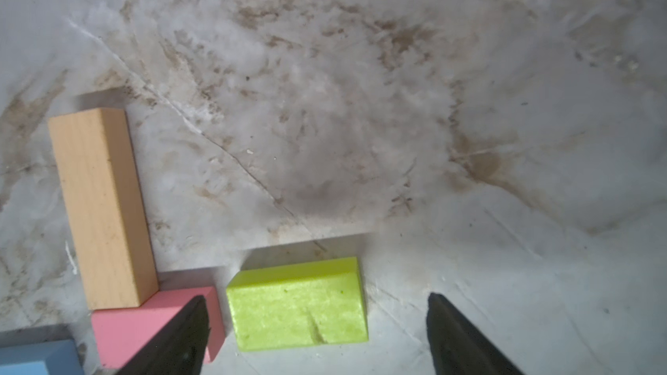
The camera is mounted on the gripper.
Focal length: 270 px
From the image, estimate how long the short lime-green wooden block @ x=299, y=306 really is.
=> 60 mm.
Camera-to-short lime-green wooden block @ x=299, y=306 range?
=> 115 mm.
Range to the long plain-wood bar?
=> 124 mm.
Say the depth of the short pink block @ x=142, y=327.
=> 127 mm.
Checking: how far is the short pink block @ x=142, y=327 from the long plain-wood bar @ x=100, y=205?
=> 58 mm.
